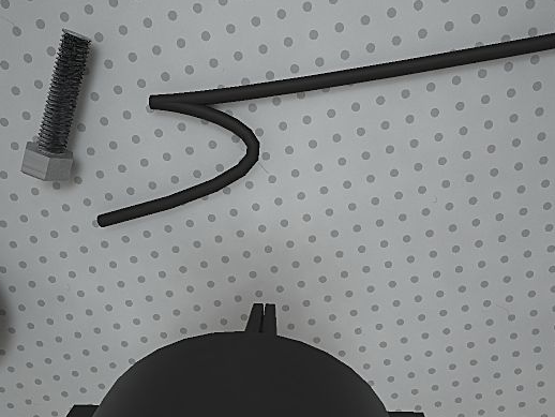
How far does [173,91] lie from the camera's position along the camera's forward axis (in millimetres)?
186

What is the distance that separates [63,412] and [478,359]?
0.243m

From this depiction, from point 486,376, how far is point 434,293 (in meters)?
0.062

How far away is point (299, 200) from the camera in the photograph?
0.646 feet

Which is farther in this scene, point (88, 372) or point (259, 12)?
point (88, 372)

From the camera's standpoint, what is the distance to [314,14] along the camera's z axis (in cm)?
17.4

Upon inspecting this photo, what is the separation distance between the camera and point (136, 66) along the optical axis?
0.604 ft

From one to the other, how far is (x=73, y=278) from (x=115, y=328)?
0.036 metres

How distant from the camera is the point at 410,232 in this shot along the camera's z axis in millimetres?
198

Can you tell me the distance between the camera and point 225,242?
205 mm

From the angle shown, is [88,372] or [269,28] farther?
[88,372]

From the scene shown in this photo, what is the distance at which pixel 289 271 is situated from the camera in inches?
8.17

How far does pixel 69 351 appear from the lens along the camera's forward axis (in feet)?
0.746

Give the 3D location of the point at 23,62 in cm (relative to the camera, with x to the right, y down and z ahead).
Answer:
(-11.6, -6.7, 18.6)

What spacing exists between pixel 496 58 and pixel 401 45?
1.63 inches

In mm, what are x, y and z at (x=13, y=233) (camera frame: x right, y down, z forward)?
(-136, 13, 210)

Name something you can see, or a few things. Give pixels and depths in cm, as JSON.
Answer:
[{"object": "bolt", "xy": [59, 113], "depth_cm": 17.9}]
